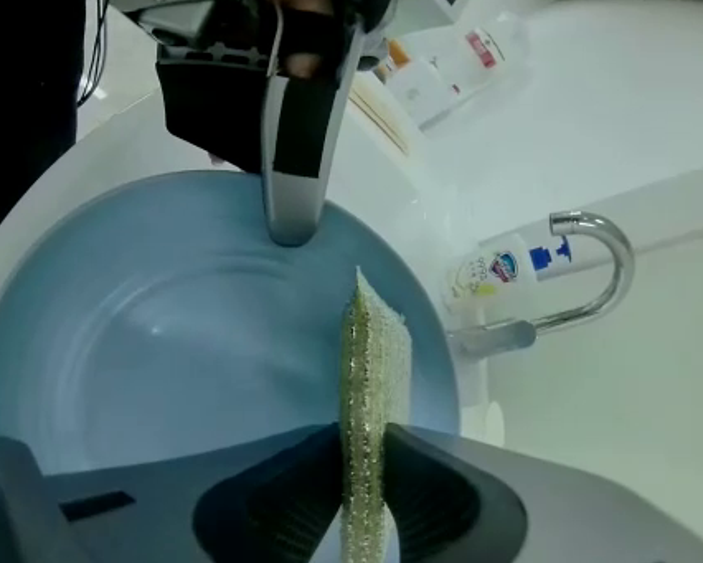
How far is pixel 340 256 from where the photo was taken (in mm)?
142

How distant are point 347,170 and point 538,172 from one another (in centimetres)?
43.8

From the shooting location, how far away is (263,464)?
2.51 inches

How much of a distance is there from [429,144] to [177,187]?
66.1 cm

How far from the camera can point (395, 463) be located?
0.263 feet

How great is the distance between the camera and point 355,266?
145 millimetres

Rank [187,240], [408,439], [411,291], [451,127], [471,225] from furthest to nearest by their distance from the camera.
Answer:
[451,127]
[471,225]
[411,291]
[187,240]
[408,439]

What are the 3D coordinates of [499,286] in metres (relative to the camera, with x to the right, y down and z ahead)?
(0.207, 0.005, 0.316)

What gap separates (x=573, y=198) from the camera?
36.7cm

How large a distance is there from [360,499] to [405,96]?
1.425 metres

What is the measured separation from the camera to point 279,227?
11.5 centimetres

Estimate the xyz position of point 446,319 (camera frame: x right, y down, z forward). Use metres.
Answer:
(0.150, 0.060, 0.374)

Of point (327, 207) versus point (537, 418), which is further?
point (537, 418)

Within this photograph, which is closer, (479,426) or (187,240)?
(187,240)

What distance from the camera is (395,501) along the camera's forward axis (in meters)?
0.079

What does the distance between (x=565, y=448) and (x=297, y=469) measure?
0.479 m

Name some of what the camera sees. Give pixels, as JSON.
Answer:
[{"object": "scrubber", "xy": [372, 406]}, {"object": "plate", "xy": [144, 345]}]

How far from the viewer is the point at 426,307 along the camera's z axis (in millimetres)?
155
